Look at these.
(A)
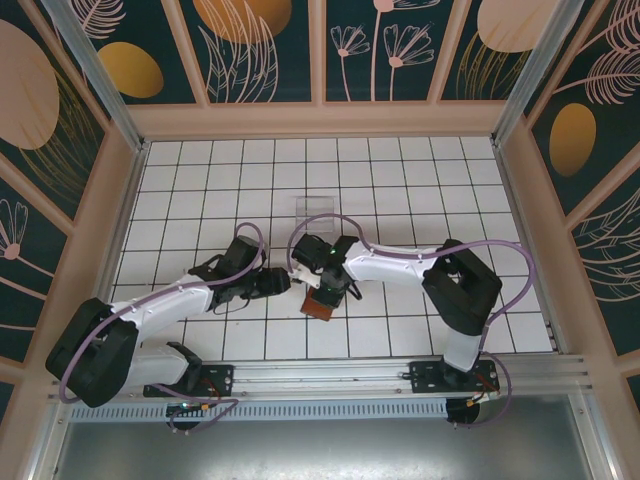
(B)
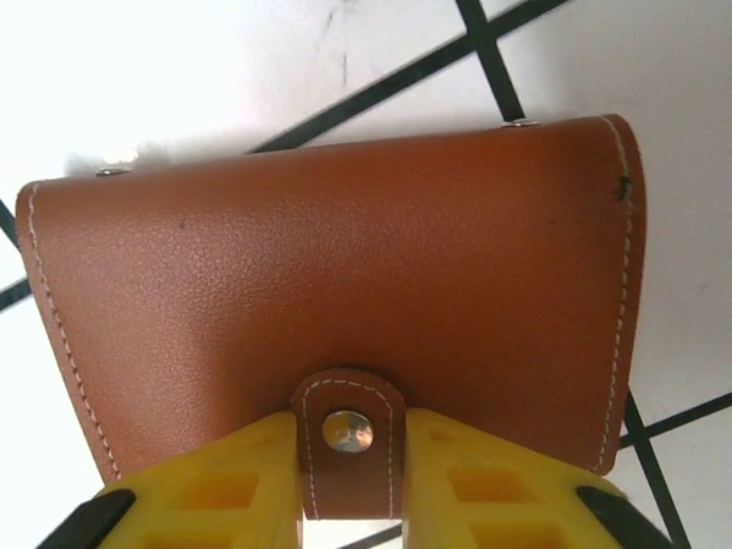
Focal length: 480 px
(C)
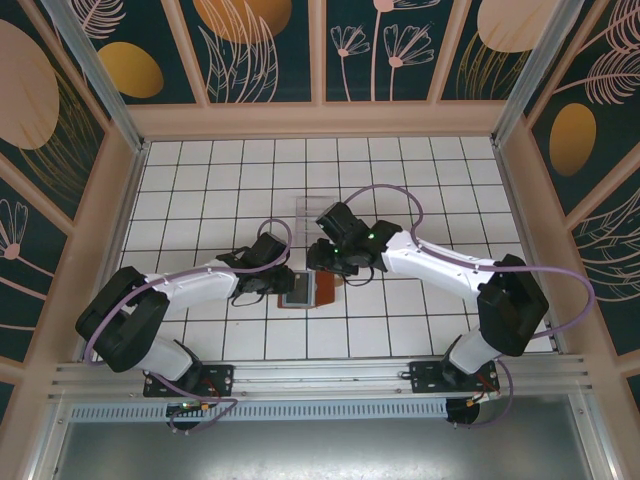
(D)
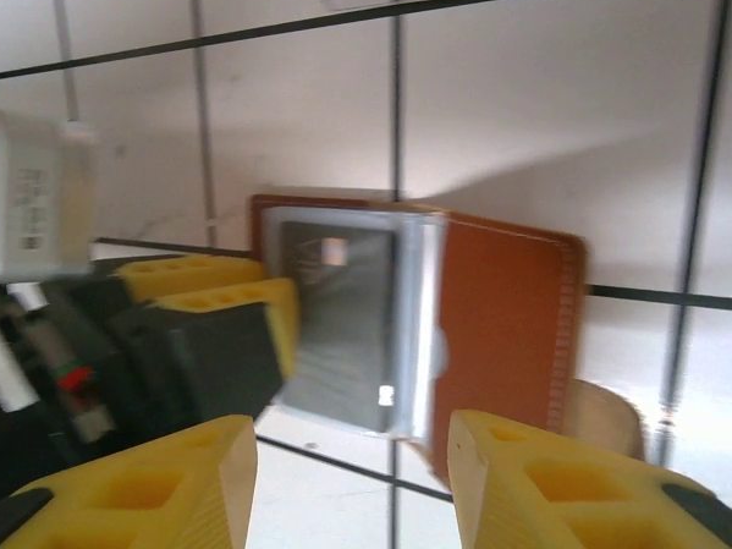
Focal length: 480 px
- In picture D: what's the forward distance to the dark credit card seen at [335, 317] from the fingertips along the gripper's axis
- The dark credit card seen at [335, 317] is 4 in ahead.
